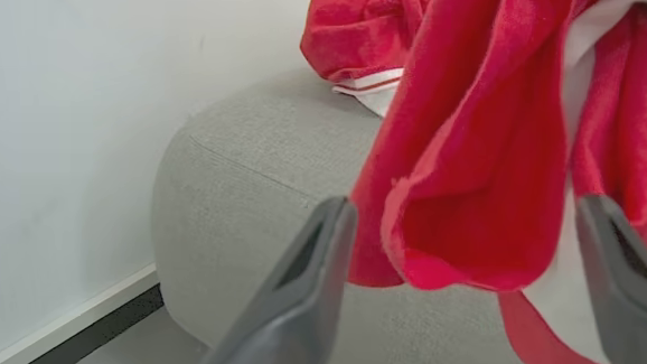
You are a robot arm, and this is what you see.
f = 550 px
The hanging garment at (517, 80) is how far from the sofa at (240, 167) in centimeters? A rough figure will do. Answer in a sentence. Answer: My estimate is 41 cm.
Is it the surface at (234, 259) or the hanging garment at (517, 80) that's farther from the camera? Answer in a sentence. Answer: The surface at (234, 259) is further.
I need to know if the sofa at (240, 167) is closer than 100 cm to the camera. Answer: yes
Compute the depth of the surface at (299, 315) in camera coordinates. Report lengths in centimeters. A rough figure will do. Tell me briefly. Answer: Approximately 8 cm.
